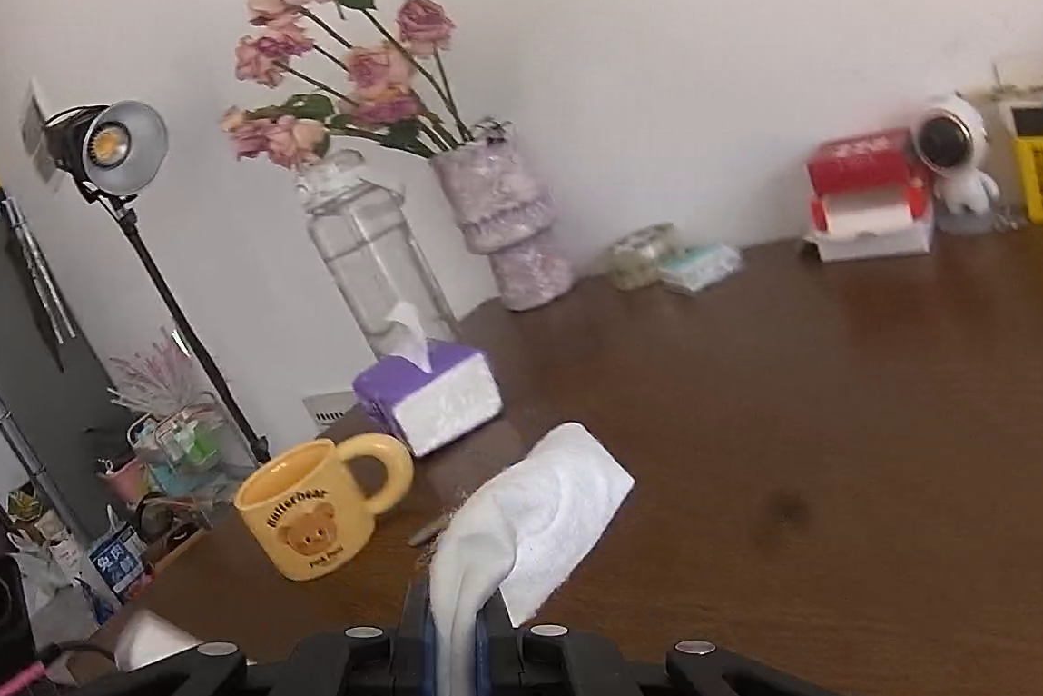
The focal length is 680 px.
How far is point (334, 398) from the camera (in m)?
1.555
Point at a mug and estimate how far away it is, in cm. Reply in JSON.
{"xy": [306, 508], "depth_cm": 49.4}
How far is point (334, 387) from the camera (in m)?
1.529
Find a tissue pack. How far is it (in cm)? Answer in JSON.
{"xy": [437, 405], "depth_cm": 59.7}
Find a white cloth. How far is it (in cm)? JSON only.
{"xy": [523, 532], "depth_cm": 13.5}
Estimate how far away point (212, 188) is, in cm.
133.3
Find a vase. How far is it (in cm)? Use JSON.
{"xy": [503, 208], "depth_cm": 80.9}
